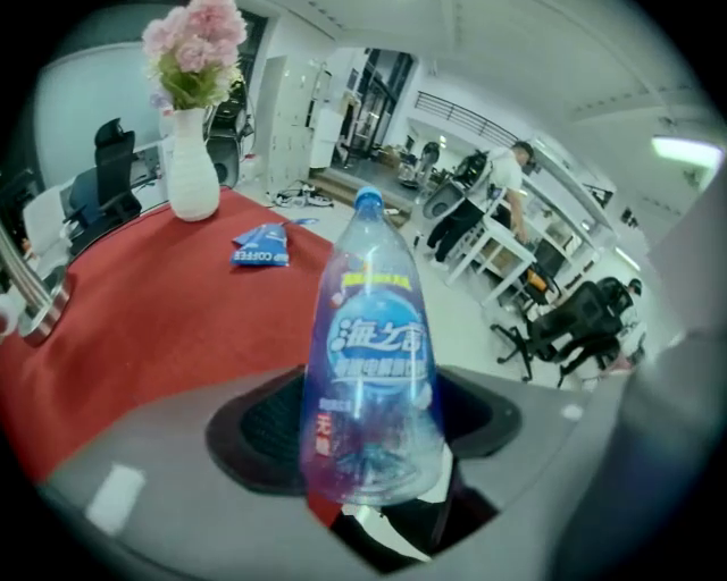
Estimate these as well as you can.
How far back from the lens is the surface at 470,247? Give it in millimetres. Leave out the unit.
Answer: 2279
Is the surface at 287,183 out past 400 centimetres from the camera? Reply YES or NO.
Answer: NO
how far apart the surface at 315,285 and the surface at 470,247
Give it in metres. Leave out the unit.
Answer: 2.675
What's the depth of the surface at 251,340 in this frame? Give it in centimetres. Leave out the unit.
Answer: 15.4
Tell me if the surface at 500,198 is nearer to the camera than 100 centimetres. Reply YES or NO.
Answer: NO
